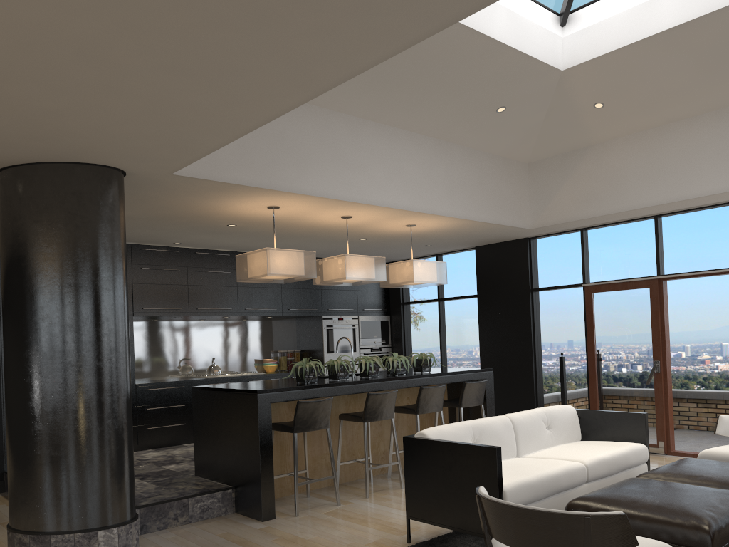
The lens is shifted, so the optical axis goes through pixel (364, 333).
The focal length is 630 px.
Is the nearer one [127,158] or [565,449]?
[127,158]

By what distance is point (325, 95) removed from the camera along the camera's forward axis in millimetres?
5509

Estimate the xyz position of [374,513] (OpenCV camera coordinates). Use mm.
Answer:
(80, 1490, 5221)

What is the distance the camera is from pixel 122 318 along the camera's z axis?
4486mm

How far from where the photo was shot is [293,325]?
997 centimetres

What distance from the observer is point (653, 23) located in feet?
17.5

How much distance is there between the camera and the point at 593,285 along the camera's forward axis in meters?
7.72

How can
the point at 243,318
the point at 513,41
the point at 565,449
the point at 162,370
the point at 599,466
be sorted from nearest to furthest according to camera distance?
the point at 599,466 < the point at 565,449 < the point at 513,41 < the point at 162,370 < the point at 243,318

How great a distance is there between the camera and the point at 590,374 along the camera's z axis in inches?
306

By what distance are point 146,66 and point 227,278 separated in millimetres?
5619

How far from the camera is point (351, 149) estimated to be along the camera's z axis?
589 centimetres

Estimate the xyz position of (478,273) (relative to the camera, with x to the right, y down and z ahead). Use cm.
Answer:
(163, -86, 905)

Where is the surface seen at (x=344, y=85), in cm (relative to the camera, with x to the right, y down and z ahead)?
(-17, -215, 544)

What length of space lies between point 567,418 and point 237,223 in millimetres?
3853

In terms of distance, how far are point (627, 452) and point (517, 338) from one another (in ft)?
12.5

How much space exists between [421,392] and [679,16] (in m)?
3.93

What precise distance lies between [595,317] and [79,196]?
5.93m

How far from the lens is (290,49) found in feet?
9.18

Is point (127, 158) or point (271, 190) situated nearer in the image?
point (127, 158)

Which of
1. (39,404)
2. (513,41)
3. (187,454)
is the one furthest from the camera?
(187,454)

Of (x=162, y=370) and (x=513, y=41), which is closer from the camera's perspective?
(x=513, y=41)

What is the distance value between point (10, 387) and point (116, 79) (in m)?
2.44

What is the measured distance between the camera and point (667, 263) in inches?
281
